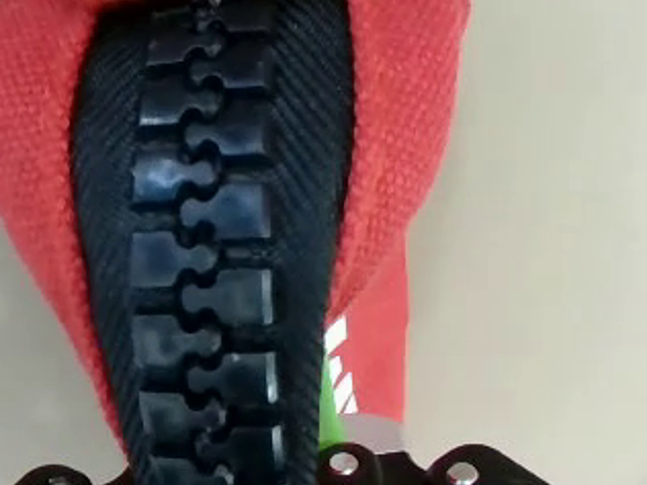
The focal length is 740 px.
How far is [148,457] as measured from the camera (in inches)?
2.95

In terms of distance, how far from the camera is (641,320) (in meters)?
0.230

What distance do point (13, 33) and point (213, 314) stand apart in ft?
0.139

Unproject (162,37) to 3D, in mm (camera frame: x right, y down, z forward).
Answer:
(-17, -21, 74)

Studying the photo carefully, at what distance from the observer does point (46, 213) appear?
7.8cm

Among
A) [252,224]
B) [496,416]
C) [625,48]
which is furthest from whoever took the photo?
[496,416]

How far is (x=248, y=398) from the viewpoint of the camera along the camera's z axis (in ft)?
0.234

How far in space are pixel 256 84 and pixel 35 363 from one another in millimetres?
156

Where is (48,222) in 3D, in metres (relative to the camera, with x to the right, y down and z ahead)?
(-0.030, -0.002, 0.078)

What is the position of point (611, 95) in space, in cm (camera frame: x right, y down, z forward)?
(7.6, -3.7, 18.2)

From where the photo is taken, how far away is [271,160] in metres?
0.070

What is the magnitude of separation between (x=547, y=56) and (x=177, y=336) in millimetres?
135

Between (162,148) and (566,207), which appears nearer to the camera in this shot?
(162,148)

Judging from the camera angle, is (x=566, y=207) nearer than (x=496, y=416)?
Yes

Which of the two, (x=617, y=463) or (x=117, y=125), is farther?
(x=617, y=463)

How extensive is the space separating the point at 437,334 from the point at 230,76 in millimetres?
157

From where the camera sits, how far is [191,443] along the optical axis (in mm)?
73

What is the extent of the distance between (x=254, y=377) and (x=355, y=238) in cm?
1.9

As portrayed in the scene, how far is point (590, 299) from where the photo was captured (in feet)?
0.723

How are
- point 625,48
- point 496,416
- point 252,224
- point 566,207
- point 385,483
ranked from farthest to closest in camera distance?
point 496,416, point 566,207, point 625,48, point 385,483, point 252,224

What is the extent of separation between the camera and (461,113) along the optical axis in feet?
0.582

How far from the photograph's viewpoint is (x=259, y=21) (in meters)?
0.074
